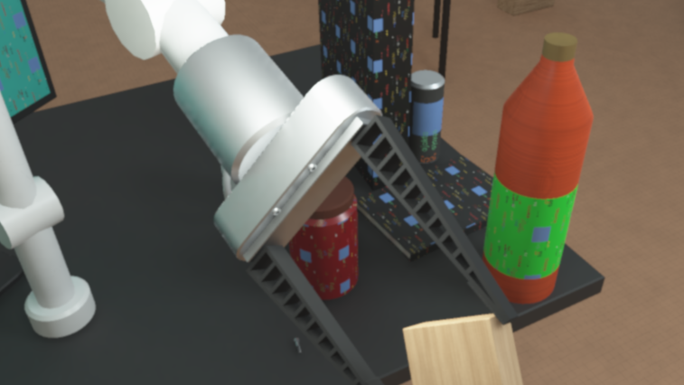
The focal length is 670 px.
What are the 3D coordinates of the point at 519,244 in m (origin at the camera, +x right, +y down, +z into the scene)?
(0.193, 0.056, 0.722)

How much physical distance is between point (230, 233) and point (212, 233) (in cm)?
51.7

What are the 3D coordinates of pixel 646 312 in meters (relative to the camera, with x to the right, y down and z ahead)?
(0.723, 0.284, 1.577)

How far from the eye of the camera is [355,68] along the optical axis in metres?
0.890

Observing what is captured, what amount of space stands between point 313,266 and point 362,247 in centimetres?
12.5

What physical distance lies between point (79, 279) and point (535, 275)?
52.1 centimetres

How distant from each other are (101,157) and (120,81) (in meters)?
1.646

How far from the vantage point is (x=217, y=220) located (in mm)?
391

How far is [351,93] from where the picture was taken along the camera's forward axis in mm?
352

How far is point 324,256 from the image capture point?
2.420 feet

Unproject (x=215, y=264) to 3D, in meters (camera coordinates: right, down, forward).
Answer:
(-0.159, 0.090, 0.841)

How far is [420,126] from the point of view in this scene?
3.140ft

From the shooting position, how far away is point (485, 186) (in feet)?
3.057

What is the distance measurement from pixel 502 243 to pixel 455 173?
0.237 meters

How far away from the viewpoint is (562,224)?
711 millimetres

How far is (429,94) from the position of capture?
0.923 m

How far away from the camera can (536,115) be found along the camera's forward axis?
0.634 m
